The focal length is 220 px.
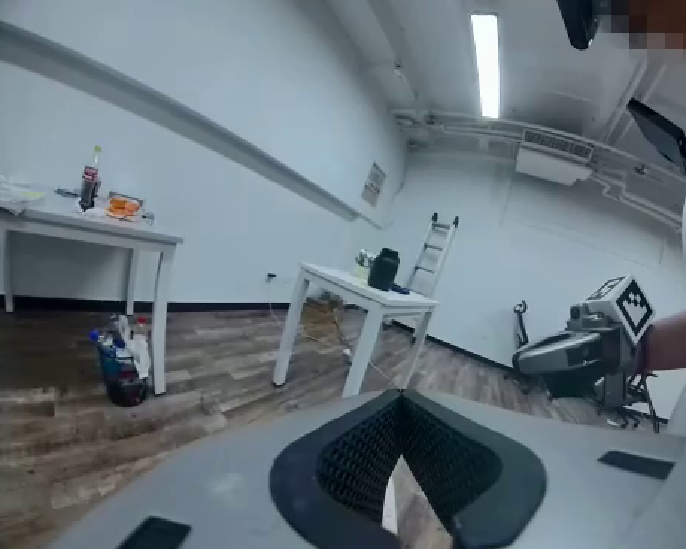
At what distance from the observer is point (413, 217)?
348.7 cm

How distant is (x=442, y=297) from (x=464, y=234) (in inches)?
39.79

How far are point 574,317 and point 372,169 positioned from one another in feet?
10.511

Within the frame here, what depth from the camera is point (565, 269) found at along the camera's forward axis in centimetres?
212.3

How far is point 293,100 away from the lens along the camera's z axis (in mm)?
1789

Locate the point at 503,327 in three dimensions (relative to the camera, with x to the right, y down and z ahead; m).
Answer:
(2.180, 0.743, 2.554)

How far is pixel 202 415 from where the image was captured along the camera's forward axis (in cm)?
91.2

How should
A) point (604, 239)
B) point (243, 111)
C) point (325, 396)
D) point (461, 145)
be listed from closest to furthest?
point (325, 396)
point (243, 111)
point (604, 239)
point (461, 145)

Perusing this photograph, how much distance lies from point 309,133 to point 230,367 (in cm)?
210.7

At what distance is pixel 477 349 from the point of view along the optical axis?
8.940ft

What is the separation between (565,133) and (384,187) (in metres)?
2.576

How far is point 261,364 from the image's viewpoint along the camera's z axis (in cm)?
150.0

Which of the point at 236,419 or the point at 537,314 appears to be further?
the point at 537,314

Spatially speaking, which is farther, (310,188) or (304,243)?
(304,243)

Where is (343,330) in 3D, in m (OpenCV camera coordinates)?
(-0.003, 0.659, 2.640)

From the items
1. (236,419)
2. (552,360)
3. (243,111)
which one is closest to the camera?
(552,360)

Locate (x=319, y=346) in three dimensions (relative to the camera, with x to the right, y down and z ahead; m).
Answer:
(-0.225, 0.661, 2.052)

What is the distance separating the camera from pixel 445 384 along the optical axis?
1824mm

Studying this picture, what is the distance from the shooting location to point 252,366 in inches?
57.19

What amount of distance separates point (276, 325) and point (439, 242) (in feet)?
8.277

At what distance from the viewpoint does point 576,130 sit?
1.660 meters

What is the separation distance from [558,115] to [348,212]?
3.112 m

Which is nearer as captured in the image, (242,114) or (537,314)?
(242,114)
